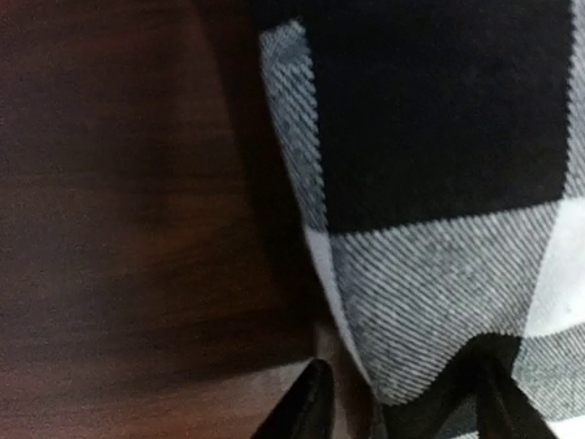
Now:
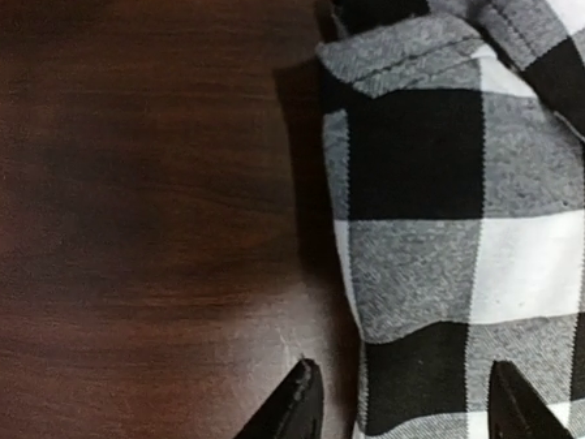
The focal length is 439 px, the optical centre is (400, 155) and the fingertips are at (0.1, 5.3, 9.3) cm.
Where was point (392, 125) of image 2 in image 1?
[401, 46]
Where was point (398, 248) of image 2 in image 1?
[419, 262]
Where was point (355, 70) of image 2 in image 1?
out of view
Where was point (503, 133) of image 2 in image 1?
out of view
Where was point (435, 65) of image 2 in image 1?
out of view
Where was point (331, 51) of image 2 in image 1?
out of view
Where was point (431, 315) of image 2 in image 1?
[469, 331]
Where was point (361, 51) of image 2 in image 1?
out of view
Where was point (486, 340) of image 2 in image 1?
[544, 351]
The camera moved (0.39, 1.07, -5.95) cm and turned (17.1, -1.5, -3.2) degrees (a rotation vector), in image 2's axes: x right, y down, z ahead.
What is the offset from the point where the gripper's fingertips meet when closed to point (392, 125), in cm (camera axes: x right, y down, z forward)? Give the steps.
Match in image 1: (401, 46)
Lens distortion: small
Without the rotation = (401, 46) rotated by (-17.1, 1.5, 3.2) degrees = (415, 180)
Parallax in y = 180 - 125 = 55 px
Pixels from centre = 180 - 155 = 25 px
Depth = (focal length * move down - pixels from centre * move ahead) / parallax = (439 * 1.07 - 25 * (-5.95)) / 55 = (469.73 - (-148.75)) / 55 = 618.48 / 55 = 11.2 cm
Right of the camera = (x - centre x) * depth / focal length = (392 - 400) * 11.2 / 439 = -0.2 cm
Down from the camera = (y - centre y) * depth / focal length = (125 - 155) * 11.2 / 439 = -0.8 cm
From the fingertips = (right, down, depth) - fingertips = (-0.2, -0.8, 11.2) - (0.1, 5.3, 9.3) = (-0.3, -6.1, 1.9) cm
Is that point where the fingertips would close? no
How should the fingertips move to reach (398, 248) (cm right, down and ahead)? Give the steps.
Match in image 1: (419, 262)
Lens distortion: small
Without the rotation = (419, 262) rotated by (-17.1, 1.5, 3.2) degrees = (423, 418)
Parallax in y = 418 - 248 = 170 px
Pixels from centre = 418 - 155 = 263 px
Depth = (focal length * move down - pixels from centre * move ahead) / parallax = (439 * 1.07 - 263 * (-5.95)) / 170 = (469.73 - (-1564.85)) / 170 = 2034.58 / 170 = 12.0 cm
Right of the camera = (x - centre x) * depth / focal length = (398 - 400) * 12.0 / 439 = -0.1 cm
Down from the camera = (y - centre y) * depth / focal length = (248 - 155) * 12.0 / 439 = 2.5 cm
From the fingertips = (right, down, depth) - fingertips = (-0.1, 2.5, 12.0) - (0.1, 5.3, 9.3) = (-0.2, -2.8, 2.7) cm
Is that point where the fingertips would close? no
